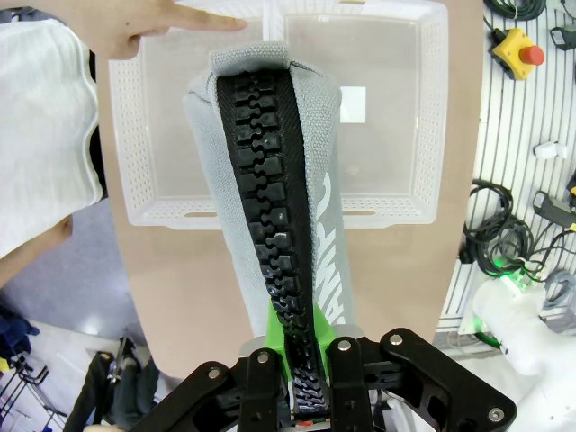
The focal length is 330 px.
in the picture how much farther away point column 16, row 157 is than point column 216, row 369 24.2cm
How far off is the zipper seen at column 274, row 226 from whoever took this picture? 10.7cm
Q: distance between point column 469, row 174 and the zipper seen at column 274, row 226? 46.8cm
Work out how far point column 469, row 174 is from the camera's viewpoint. 45.7cm
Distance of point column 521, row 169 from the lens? 52.2cm
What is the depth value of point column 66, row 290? 144.4cm
